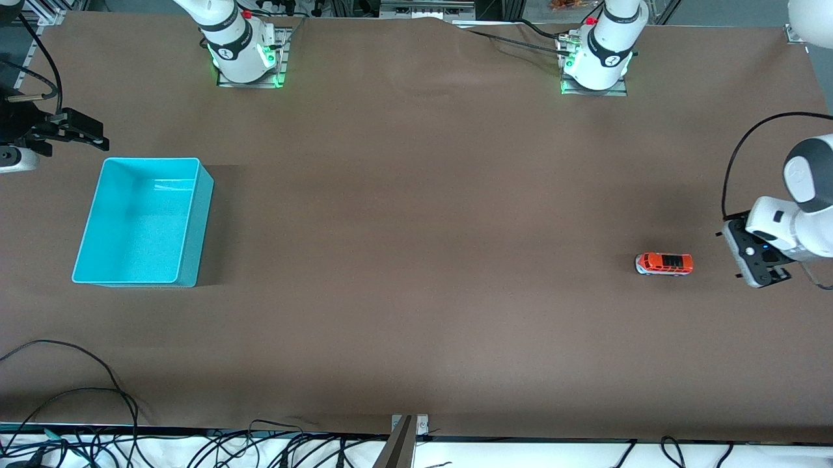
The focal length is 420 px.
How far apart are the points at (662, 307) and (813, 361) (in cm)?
36.3
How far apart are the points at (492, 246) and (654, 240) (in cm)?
41.9
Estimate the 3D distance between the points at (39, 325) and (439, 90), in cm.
119.4
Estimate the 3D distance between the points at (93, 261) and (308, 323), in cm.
54.2
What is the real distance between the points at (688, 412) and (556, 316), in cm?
35.4
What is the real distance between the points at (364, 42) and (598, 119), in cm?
72.9
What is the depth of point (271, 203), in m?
1.13
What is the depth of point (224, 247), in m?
1.09
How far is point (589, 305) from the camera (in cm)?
104.7
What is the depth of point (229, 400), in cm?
97.6
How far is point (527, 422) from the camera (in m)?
0.96
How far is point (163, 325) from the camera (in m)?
1.03
